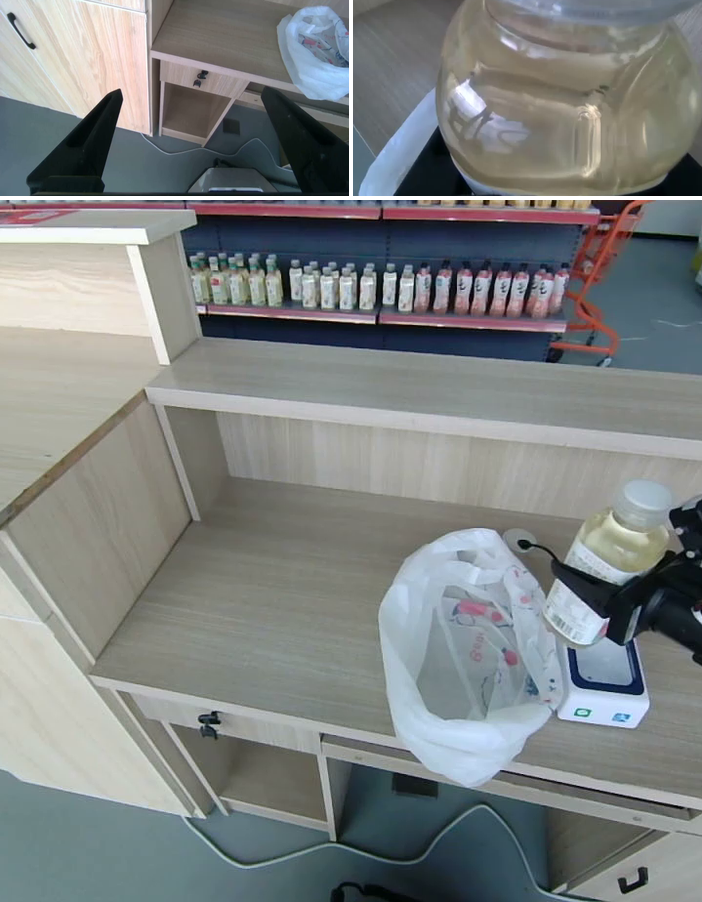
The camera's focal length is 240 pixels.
how far past the point at column 383, row 100 is the point at column 376, row 26, depth-wise
A rough figure will do. Tell me briefly.
It's 135 millimeters farther away.

how far past the point at column 410, row 126 is the point at column 430, row 64, depth-wise
A rough figure will do. Tell me briefly.
It's 146 millimeters farther away.

how far past the point at column 382, row 131 is the point at column 377, row 85, depth-wise
A rough figure will do. Tell me briefly.
It's 59 millimeters farther away.

What's the camera depth reading for the point at column 398, row 119? A rough figure will do. Tell me briefly.
383 millimeters, roughly.

What is the Euclidean distance between the point at column 430, row 64 and the point at column 376, row 26? A rough figure will do. Tell me briefly.
Straight line: 207 millimeters.

